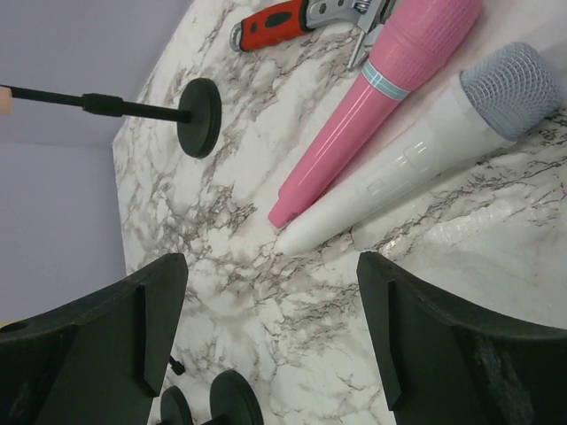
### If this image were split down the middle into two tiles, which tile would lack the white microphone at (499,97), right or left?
left

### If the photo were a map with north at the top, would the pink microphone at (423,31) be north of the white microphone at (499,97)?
yes

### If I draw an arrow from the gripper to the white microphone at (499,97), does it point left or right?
right

